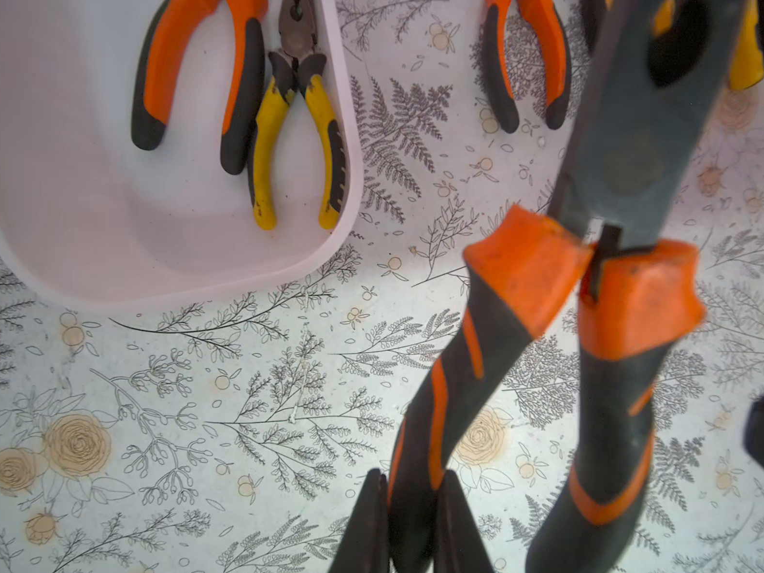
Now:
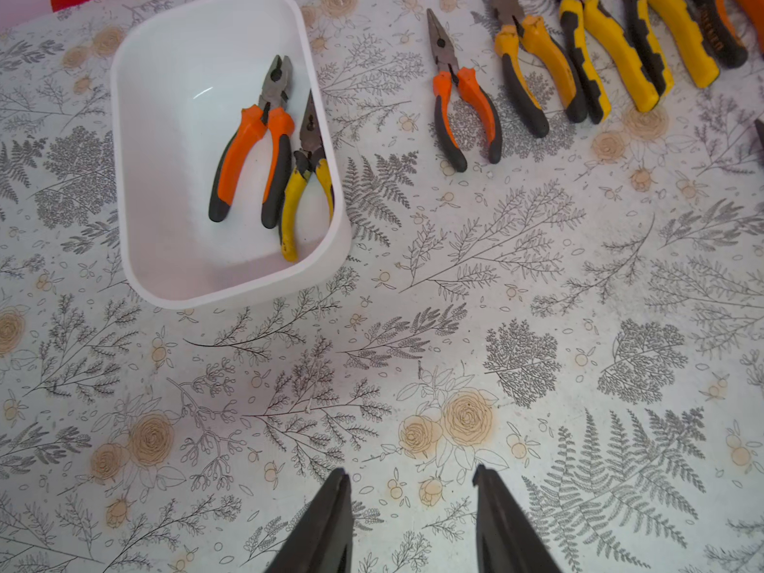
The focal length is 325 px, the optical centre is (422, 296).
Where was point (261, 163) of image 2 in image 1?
[213, 58]
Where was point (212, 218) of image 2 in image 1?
[138, 142]
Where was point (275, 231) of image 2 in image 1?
[242, 180]
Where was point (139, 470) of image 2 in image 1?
[65, 481]
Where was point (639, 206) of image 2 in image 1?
[699, 214]
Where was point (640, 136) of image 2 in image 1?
[722, 122]
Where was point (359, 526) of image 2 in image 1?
hidden
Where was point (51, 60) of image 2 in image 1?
out of view
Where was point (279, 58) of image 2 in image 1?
out of view
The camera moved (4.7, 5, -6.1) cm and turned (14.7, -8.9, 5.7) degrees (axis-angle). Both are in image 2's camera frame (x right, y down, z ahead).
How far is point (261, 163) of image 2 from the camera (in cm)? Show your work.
Match in image 1: (213, 58)
Lens distortion: small, but non-square pixels can throw off triangulation
Depth: about 29.9 cm
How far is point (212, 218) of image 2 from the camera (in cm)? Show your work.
Match in image 1: (138, 142)
Lens distortion: small, but non-square pixels can throw off triangulation
Depth: about 28.1 cm
